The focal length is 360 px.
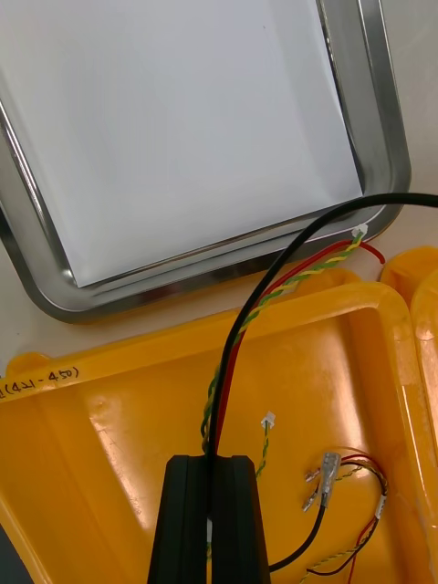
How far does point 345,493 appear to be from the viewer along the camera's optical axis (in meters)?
0.31

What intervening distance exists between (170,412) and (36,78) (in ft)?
0.86

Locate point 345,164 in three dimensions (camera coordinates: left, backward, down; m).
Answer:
(-0.087, -0.234, -0.083)

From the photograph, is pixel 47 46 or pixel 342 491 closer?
pixel 47 46

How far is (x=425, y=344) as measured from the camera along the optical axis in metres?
0.20

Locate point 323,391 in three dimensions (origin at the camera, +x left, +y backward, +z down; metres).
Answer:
(-0.089, -0.284, 0.079)

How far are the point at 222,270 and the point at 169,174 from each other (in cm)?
7.6

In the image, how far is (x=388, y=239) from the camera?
24.8cm

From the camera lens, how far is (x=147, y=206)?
0.825ft

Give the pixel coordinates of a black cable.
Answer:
[233, 329]

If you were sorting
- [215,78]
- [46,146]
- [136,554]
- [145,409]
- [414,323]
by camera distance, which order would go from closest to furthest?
[414,323] < [215,78] < [46,146] < [145,409] < [136,554]

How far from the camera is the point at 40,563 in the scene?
0.27 m

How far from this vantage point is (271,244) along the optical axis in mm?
235

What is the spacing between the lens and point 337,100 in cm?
22.4

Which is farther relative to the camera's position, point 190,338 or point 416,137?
point 416,137

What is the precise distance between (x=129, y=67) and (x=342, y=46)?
0.428 ft

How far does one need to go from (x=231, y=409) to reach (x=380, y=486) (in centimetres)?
14.6

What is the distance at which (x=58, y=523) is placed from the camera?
292mm
